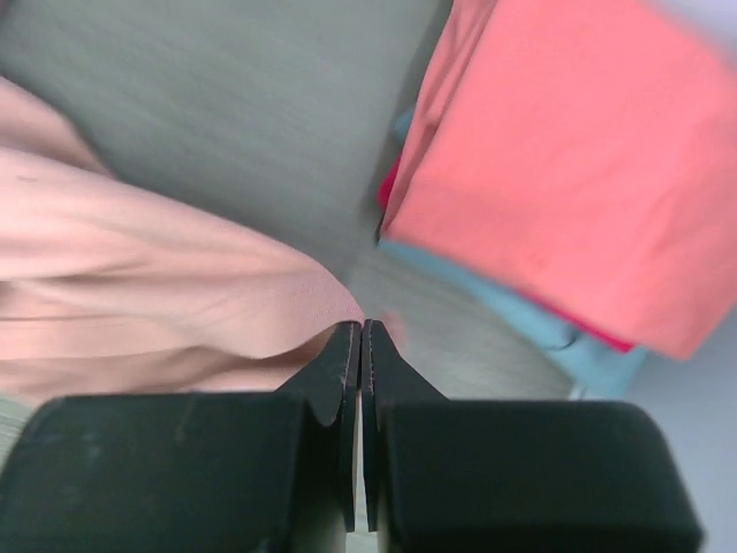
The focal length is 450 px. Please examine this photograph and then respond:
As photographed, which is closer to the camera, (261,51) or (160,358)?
(160,358)

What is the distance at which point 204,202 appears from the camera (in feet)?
1.026

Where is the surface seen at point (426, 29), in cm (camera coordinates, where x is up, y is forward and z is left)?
(19.2, 34.9, -4.4)

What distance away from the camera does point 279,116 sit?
32.4 centimetres

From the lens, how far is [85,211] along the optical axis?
8.79 inches

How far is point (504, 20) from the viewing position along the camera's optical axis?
0.926 ft

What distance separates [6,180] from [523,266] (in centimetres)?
28.6

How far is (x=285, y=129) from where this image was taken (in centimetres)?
32.5

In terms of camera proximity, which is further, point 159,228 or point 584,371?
point 584,371

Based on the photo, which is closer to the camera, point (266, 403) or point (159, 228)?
point (266, 403)

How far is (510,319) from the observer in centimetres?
34.4

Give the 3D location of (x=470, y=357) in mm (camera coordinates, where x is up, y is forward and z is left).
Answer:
(-65, 362, -80)

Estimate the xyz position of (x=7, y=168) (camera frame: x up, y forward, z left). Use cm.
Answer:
(5.3, 22.0, 17.9)

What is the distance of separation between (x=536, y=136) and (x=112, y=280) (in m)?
0.263

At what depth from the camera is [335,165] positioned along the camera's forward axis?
13.14 inches

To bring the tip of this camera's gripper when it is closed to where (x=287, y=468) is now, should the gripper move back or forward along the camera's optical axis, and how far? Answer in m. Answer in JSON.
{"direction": "back", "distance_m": 0.115}

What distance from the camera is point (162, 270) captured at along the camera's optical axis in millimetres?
238

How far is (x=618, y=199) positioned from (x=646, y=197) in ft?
0.067

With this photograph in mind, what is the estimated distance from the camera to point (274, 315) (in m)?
0.238

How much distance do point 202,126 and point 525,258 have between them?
0.236 m

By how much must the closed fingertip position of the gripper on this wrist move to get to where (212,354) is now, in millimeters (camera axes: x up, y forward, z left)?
(-25, 99, 84)

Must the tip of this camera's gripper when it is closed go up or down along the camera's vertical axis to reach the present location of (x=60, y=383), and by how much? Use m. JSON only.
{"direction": "down", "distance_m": 0.041}

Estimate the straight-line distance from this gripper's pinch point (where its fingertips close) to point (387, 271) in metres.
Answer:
0.197

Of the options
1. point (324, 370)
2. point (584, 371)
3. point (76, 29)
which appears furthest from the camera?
point (584, 371)

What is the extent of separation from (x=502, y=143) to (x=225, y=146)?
18.9 cm

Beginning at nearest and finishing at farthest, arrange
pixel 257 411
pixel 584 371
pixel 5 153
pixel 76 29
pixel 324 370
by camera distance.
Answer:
pixel 257 411
pixel 324 370
pixel 5 153
pixel 76 29
pixel 584 371

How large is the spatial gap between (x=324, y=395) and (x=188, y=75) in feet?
0.987
